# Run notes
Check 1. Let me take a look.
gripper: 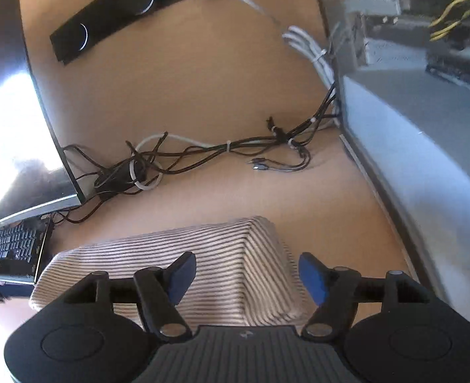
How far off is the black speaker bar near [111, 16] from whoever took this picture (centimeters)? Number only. 29.5
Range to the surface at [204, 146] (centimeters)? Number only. 43.5
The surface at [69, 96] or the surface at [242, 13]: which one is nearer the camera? surface at [242, 13]
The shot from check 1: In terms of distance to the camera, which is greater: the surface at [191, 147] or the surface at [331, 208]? surface at [191, 147]
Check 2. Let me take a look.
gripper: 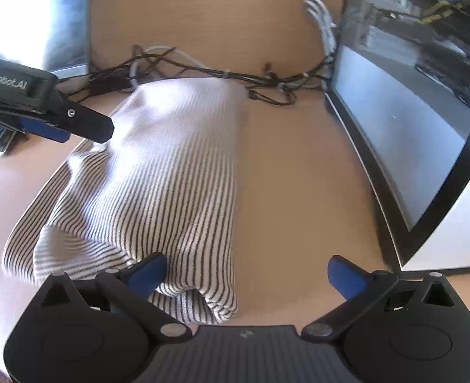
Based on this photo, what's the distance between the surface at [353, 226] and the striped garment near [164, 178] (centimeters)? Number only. 17.0
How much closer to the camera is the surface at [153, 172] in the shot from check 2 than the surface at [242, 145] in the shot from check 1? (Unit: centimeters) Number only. 24.4
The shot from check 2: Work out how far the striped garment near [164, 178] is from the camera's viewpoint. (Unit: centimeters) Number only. 16.6
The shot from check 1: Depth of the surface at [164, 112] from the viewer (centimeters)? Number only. 41.5
